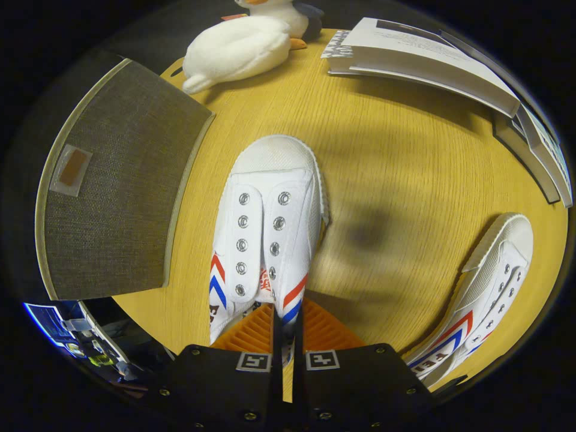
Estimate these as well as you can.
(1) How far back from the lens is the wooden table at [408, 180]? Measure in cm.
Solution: 15.5cm
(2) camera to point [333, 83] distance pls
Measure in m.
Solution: 0.189m
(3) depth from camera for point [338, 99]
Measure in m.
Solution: 0.184m
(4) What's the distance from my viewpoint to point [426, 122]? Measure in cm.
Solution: 15.4cm
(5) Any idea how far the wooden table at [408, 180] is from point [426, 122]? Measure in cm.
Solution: 9.4cm
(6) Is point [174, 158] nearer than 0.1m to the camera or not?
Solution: No
